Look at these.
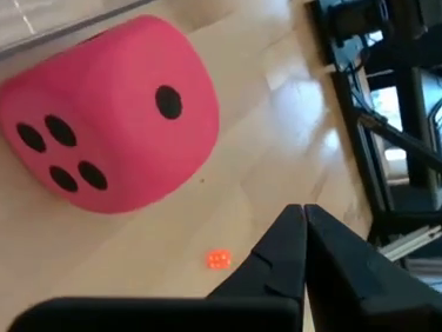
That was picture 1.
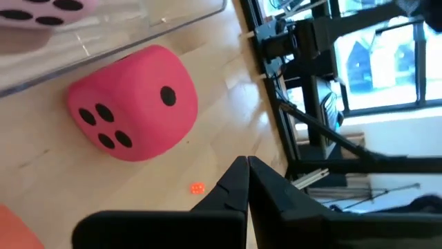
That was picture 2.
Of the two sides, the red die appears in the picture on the left.
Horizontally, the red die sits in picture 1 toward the left.
